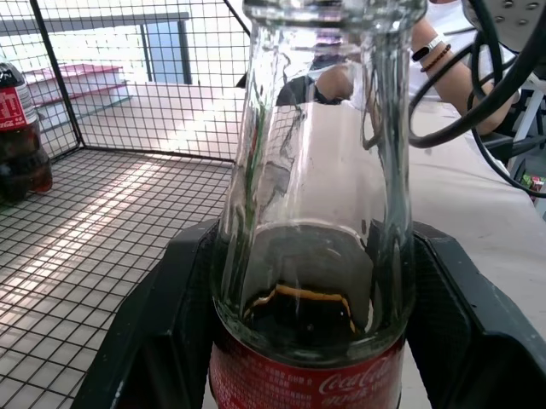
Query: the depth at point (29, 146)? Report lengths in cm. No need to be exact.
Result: 31 cm
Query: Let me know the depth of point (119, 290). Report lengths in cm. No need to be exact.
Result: 23 cm
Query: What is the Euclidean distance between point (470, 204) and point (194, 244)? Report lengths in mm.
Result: 310 mm
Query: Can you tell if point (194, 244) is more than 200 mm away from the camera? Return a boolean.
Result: False
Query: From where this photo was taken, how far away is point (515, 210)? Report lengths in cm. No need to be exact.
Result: 30 cm
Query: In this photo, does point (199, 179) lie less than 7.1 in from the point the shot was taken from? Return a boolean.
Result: False
